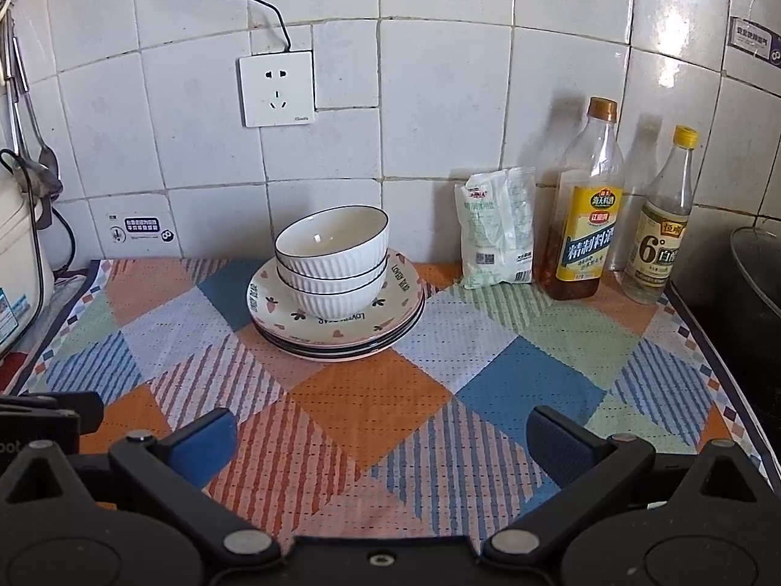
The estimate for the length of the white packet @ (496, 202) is 5.6 inches.
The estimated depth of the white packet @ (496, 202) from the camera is 21.3 inches.
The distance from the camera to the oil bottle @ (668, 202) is 19.0 inches.
